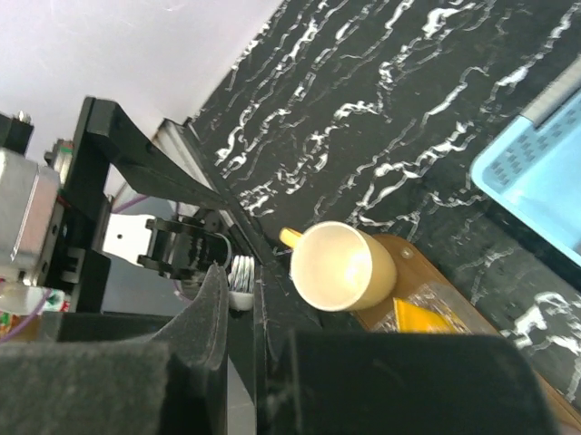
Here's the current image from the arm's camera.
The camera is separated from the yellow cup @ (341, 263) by 377 millimeters.
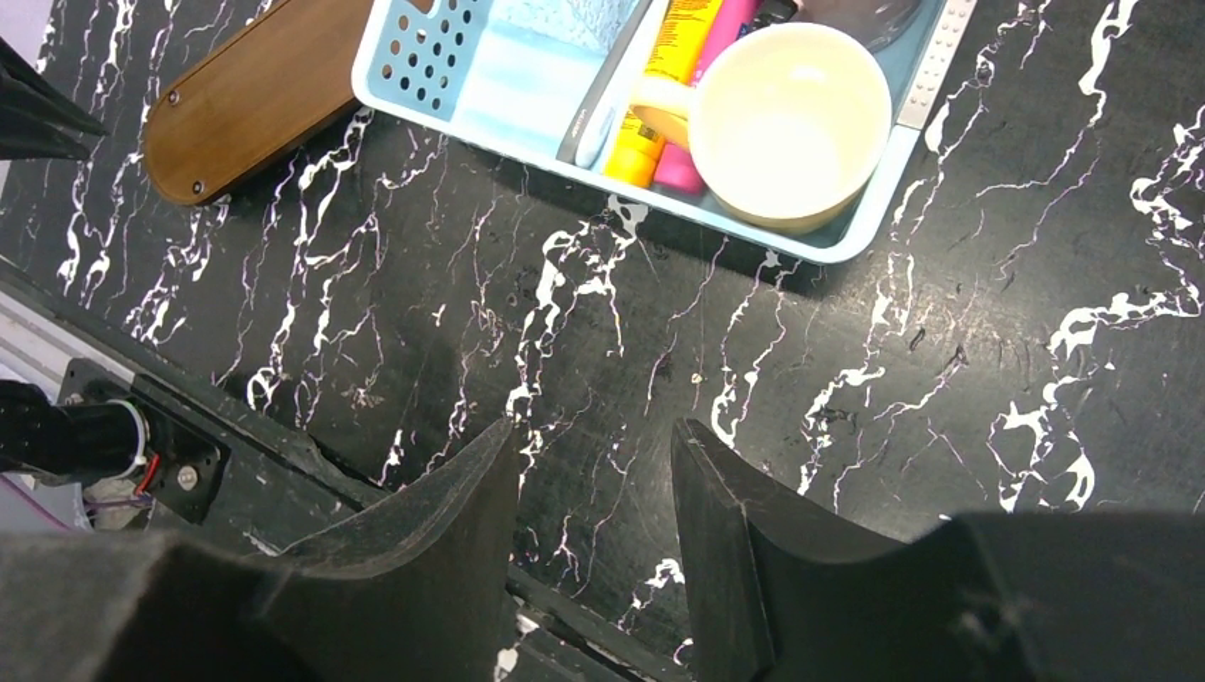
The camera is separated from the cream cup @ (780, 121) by 255 millimeters.
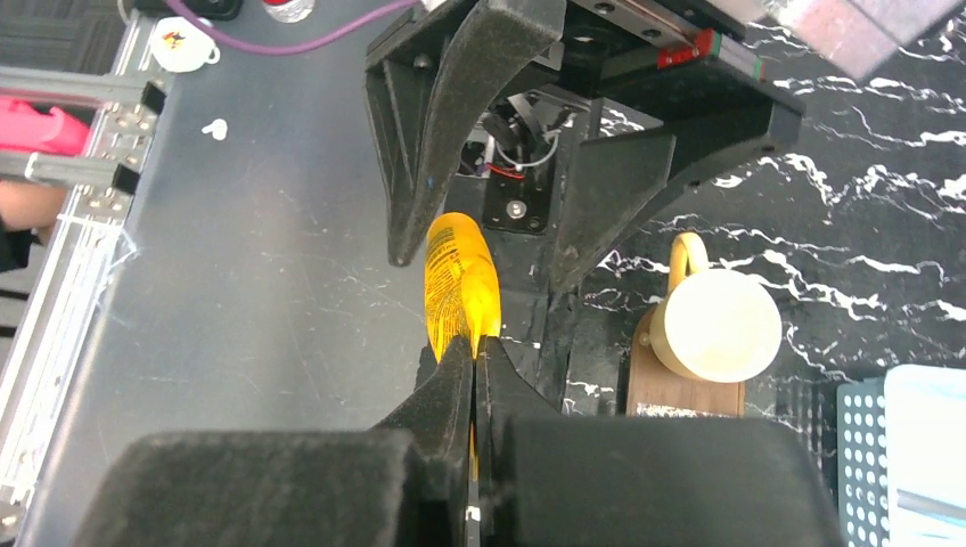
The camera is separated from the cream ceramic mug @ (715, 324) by 360 millimeters.
